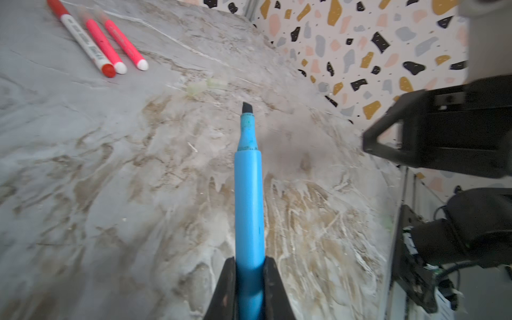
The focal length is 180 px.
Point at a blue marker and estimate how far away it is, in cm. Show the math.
Position in the image: (249, 224)
Edges: (235, 211), (263, 210)
Span in pixels = √((263 − 235)² + (211 − 210)²) = 28 px
Actual span ≈ 1.4 cm
Depth = focal length × actual span / span in pixels = 180 × 1.4 / 28 = 9.0 cm
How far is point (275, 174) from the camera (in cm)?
28.5
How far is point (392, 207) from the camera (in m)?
0.391
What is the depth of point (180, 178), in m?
0.212
